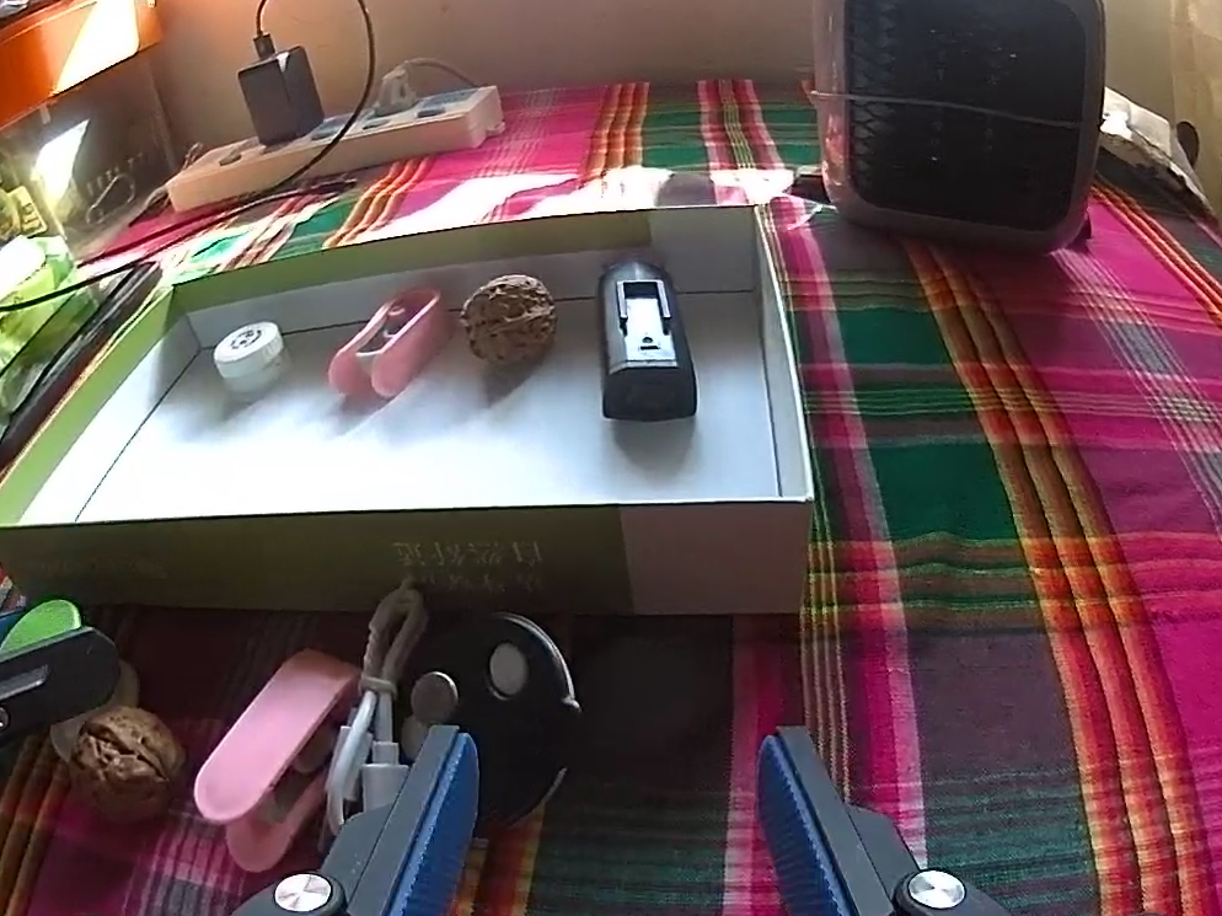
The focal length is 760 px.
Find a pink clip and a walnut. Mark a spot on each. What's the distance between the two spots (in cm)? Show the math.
Pink clip: pixel (380, 360), depth ≈ 23.2 cm
Walnut: pixel (509, 316), depth ≈ 22.8 cm
Difference in the image plane ≈ 4.4 cm
Depth difference = 23.2 - 22.8 = 0.4 cm
Distance = √(difference in the image plane² + depth difference²) = √(4.4² + 0.4²) = 4.4 cm
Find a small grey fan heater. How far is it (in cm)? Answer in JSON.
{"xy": [960, 55], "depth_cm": 21.4}
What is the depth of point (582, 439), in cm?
21.6
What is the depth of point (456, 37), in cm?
50.4
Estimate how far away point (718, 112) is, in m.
0.430
